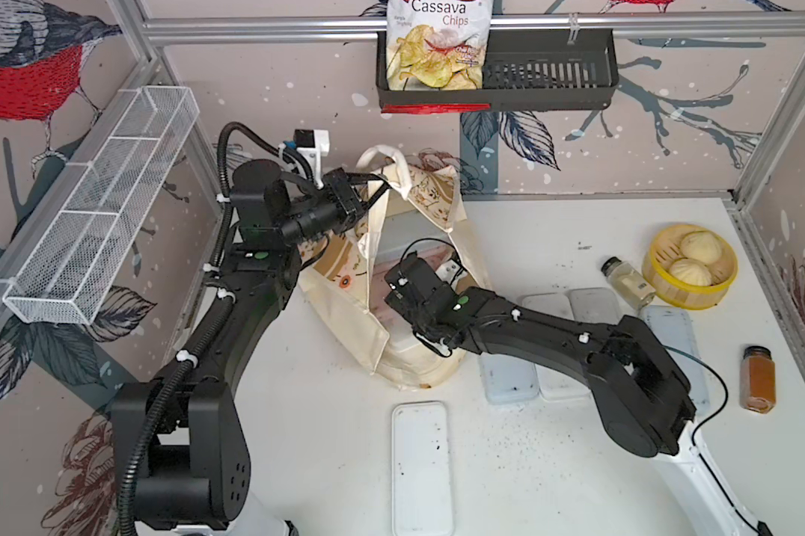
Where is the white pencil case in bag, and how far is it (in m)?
(420, 430), 0.868 m
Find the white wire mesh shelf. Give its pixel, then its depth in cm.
(138, 157), 87.1 cm
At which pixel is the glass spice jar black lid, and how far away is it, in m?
(626, 281), 1.041 m
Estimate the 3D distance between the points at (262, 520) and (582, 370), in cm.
39.2
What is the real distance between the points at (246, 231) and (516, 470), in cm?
54.5
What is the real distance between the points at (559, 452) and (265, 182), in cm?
61.0
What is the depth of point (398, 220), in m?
0.804
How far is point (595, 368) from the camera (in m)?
0.559
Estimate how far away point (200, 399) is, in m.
0.451
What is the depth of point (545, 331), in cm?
63.2
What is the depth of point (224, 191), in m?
0.635
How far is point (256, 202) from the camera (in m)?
0.627
